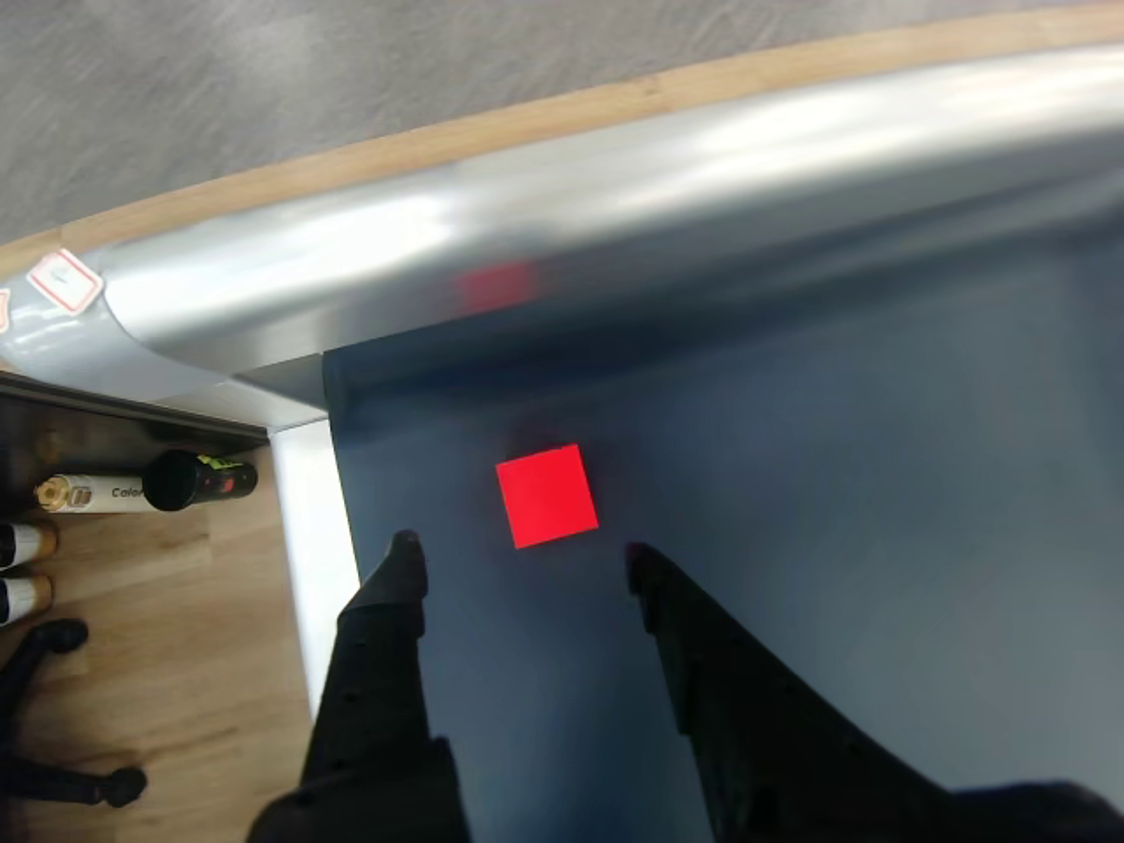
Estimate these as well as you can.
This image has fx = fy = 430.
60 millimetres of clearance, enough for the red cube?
Yes.

